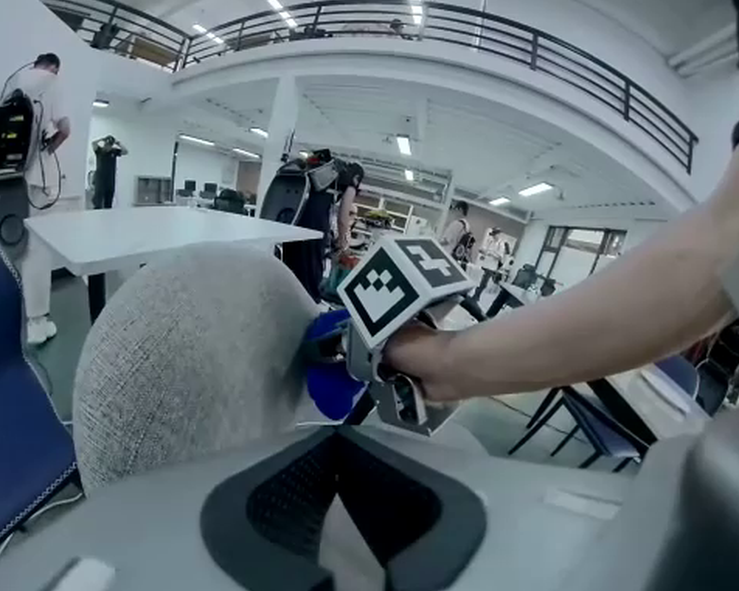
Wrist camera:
### From where this photo was taken, how far away is the surface at 362,104? Use inches. Reply in plain English.
The depth is 130.5 in.

### What's the depth of the cloth at 331,380 in this frame? Use inches. Reply in plain English.
Somewhere near 10.5 in.

### what is distance of the surface at 548,379 to the camera
Use inches. Reply in plain English.
Approximately 5.3 in.

### how far is it the surface at 362,104 to the cloth at 331,380
Use inches. Reply in plain English.
~174.8 in

### What is the depth value of the surface at 511,397? Use inches. Reply in plain English.
Looks like 58.4 in.

### Give the depth of the surface at 283,290 relative to the camera. Use inches. Reply in plain English.
About 8.7 in.

